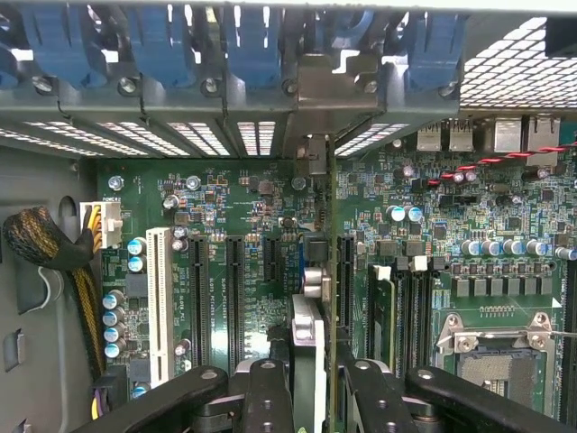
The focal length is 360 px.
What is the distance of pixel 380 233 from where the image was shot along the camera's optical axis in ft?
0.67

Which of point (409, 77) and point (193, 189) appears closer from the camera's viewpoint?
point (409, 77)

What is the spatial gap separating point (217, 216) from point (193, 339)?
71mm

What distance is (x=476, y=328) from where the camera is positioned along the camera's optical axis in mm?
211

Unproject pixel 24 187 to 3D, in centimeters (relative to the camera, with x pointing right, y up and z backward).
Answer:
(-10.8, 1.4, -14.4)

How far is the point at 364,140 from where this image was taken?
5.38 inches

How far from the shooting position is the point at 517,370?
21.4cm

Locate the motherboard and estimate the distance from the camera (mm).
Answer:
[225, 225], 199 mm

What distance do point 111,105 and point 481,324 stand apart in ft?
0.73

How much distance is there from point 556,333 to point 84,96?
0.26 metres

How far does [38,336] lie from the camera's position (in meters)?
0.15

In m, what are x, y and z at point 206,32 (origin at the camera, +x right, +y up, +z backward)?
(-0.019, 0.045, -0.084)

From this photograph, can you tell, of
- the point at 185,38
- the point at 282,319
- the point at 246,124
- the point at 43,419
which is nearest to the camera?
the point at 185,38

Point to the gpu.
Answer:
[317, 298]

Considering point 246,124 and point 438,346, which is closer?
point 246,124

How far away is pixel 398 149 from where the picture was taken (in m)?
0.20

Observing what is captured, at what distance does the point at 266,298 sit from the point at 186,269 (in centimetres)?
4.8

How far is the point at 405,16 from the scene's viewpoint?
8.1 centimetres

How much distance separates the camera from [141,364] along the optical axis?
19.7cm
